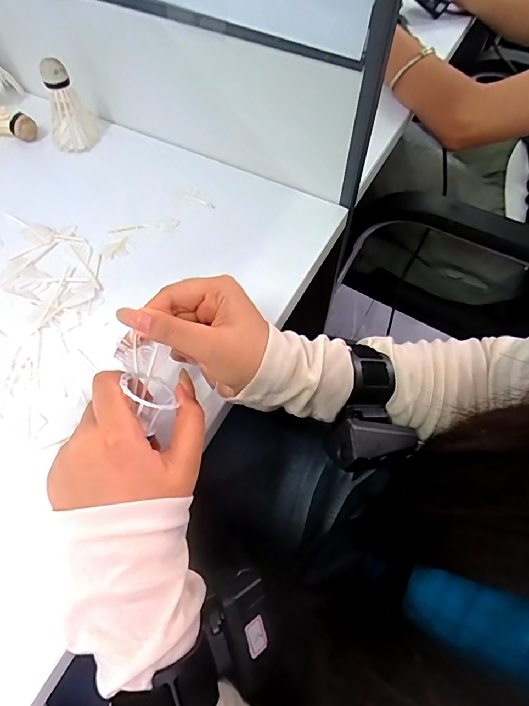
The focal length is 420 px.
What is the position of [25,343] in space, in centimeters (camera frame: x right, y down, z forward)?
(-20.1, -0.8, 35.0)

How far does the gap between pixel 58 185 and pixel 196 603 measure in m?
0.43

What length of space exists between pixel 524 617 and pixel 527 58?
0.94 metres

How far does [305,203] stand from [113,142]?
245mm

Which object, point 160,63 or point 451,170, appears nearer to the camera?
point 160,63

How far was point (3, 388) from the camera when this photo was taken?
0.33 metres

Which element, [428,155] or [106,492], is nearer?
[106,492]

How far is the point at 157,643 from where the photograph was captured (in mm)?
225

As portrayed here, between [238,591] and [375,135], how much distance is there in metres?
0.54

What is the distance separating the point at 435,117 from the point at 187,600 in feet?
1.93

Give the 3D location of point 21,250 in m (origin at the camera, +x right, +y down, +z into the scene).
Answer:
(-0.236, -0.100, 0.403)

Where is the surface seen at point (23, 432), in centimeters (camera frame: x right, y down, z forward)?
(-18.1, 5.9, 31.2)

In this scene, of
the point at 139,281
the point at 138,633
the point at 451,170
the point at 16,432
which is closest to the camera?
the point at 138,633

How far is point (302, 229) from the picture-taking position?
46.6 cm

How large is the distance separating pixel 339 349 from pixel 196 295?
112 millimetres

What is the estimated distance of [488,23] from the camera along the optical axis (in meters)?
0.71

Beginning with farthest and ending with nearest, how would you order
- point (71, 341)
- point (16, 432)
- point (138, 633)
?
point (71, 341) → point (16, 432) → point (138, 633)

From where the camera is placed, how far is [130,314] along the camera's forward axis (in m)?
0.27

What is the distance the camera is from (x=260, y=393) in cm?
28.8

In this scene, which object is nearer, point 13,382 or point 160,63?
point 13,382

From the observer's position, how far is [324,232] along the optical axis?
0.46 m

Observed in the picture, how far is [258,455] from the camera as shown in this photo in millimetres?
440

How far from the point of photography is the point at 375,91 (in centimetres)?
34.3
